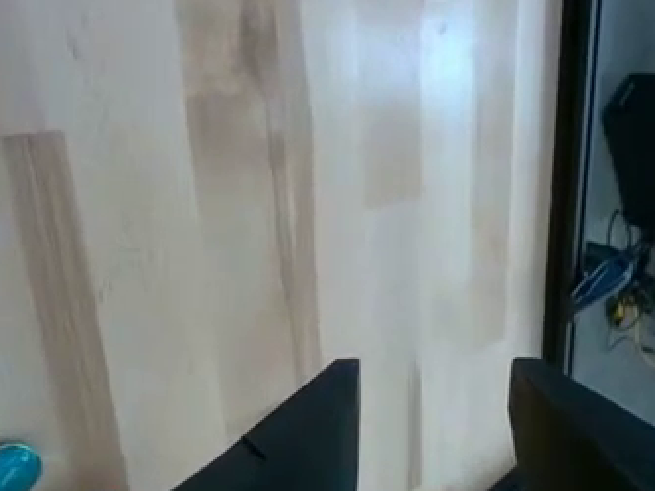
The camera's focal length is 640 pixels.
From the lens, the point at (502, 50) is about 14 in away.
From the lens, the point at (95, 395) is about 9 in away.
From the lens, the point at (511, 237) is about 16 in away.
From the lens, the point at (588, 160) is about 17 in away.
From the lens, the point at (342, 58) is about 11 in away.
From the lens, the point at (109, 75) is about 9 in away.
